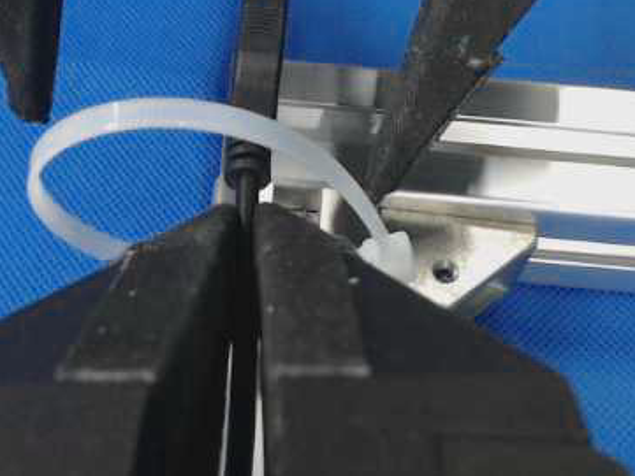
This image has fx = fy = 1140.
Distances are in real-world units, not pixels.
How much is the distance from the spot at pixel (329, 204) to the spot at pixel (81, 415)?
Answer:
0.121 meters
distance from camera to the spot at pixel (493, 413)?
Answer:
0.082 meters
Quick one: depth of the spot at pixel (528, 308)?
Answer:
0.221 meters
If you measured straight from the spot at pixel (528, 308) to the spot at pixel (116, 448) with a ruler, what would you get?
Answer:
0.155 meters
